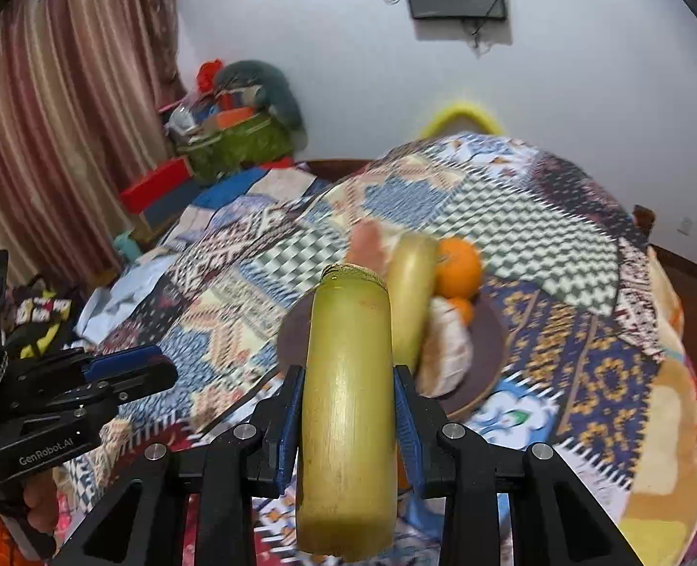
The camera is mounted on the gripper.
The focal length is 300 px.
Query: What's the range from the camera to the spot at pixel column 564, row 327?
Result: 8.7 inches.
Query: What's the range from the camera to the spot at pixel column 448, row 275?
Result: 10.0 inches.
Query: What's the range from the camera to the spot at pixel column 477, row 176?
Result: 17.2 inches.
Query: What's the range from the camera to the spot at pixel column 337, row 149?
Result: 62.1 inches.
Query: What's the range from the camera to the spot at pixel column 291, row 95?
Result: 54.5 inches.
